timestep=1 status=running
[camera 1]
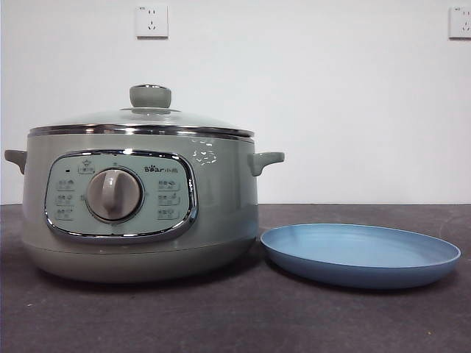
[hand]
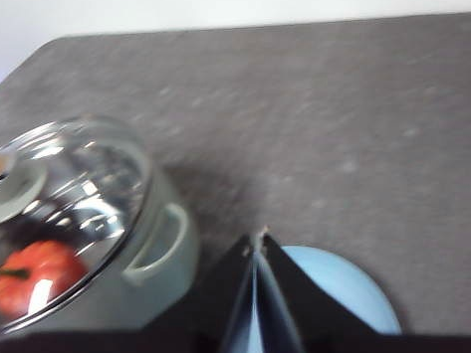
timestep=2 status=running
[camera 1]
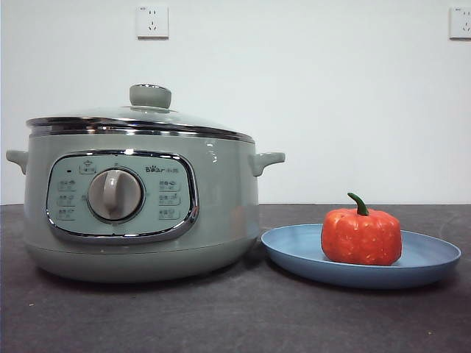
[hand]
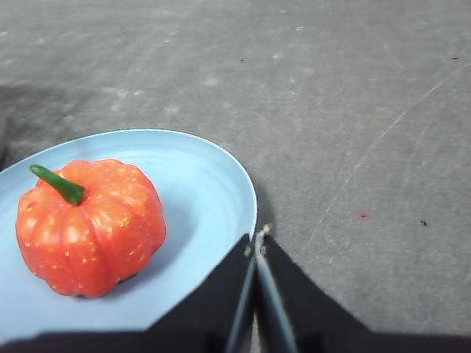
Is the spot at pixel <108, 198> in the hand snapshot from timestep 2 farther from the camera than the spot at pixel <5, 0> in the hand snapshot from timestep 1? no
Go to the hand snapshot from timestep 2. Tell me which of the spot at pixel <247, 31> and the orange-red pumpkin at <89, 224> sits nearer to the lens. the orange-red pumpkin at <89, 224>
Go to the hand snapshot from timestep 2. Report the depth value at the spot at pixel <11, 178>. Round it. approx. 33 cm
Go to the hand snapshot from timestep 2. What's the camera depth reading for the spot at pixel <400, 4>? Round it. approx. 59 cm
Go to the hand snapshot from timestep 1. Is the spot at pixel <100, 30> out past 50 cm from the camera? yes
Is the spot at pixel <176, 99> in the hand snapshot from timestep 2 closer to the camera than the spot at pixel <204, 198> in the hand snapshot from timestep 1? yes
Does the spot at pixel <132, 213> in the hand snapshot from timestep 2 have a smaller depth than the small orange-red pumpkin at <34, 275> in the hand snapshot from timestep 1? yes
